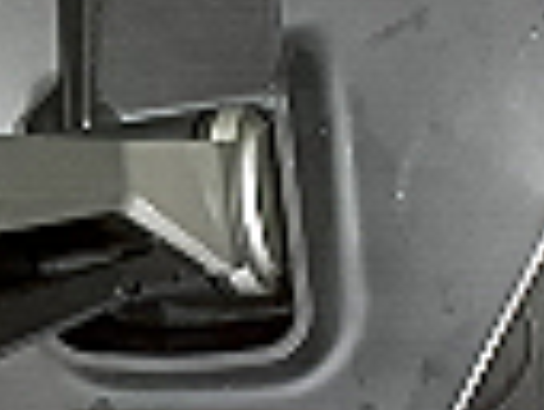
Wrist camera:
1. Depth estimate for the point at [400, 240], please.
39.5 centimeters.
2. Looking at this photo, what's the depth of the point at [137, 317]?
47.7 centimeters.
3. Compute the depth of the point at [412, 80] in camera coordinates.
39.4 centimeters.
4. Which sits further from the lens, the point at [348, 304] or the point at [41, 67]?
The point at [41, 67].
